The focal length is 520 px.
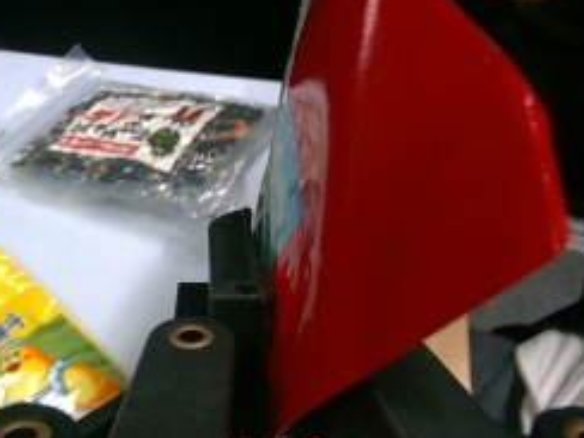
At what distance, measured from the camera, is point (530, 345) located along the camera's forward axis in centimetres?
40.8

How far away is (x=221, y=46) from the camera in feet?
2.645

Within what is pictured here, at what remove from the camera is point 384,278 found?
63 mm

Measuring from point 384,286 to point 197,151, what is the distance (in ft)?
1.107

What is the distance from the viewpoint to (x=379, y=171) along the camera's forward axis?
6.3cm

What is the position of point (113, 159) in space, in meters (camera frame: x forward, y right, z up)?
(0.382, -0.136, 0.046)

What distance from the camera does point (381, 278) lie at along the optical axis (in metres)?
0.063

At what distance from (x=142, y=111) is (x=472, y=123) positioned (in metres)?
0.412

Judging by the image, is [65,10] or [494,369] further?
[65,10]

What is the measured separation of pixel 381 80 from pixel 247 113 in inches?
15.02

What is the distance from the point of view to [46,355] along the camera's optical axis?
0.881 feet

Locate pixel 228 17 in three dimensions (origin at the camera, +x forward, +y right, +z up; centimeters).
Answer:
(78.0, -9.6, 30.0)

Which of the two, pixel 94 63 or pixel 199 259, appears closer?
pixel 199 259

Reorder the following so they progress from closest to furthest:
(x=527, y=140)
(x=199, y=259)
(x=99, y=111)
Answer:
(x=527, y=140), (x=199, y=259), (x=99, y=111)

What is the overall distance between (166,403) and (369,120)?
1.62 inches

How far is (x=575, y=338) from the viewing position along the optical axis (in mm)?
415

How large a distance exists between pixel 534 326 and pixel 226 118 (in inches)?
11.68

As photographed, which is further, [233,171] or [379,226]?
[233,171]

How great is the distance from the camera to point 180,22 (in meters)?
0.821

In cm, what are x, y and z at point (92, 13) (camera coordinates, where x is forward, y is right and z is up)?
(90.0, -35.8, 37.2)

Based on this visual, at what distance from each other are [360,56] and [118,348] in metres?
0.276

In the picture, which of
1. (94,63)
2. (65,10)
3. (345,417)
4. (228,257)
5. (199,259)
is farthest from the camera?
(65,10)

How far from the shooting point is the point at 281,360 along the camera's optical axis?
0.079m
